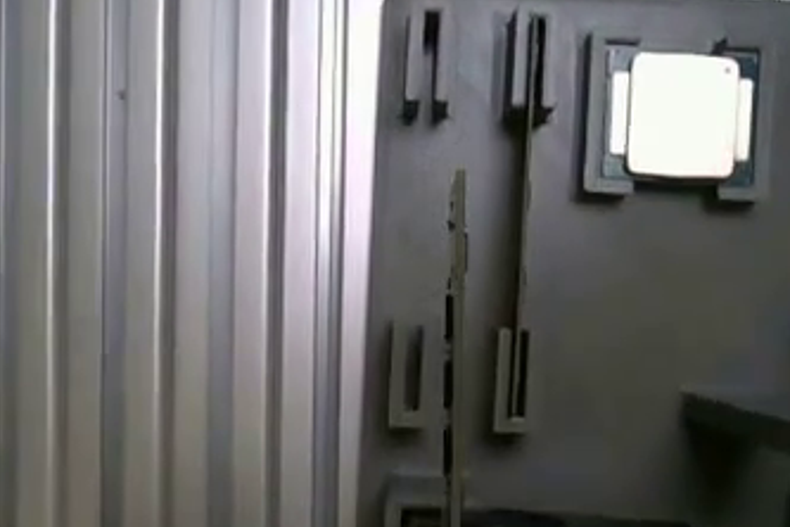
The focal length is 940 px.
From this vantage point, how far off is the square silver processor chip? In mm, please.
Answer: 324 millimetres.
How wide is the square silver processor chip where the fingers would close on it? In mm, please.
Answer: 49 millimetres.
